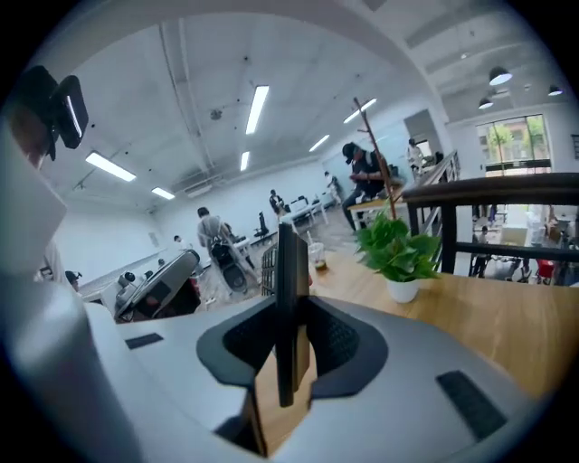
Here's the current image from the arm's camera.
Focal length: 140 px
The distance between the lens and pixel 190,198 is 4.66 m.
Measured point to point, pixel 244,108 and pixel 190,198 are 3.94 m apart.
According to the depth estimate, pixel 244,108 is 2.62 m from the camera.
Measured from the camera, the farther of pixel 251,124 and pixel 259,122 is pixel 259,122.
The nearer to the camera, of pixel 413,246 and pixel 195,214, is pixel 413,246.
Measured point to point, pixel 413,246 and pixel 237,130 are 4.79 m apart.
